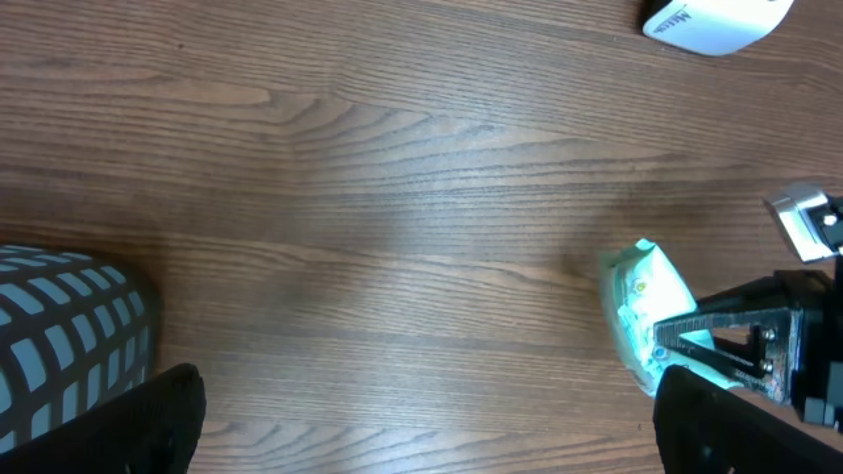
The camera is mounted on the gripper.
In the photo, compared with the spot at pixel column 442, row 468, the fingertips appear higher.
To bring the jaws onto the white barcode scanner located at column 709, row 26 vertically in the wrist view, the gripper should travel 7.5 cm up.
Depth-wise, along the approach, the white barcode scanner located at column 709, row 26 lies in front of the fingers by 31.1 cm.
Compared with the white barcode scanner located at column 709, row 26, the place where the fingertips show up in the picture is lower.
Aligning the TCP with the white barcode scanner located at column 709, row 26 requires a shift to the right.
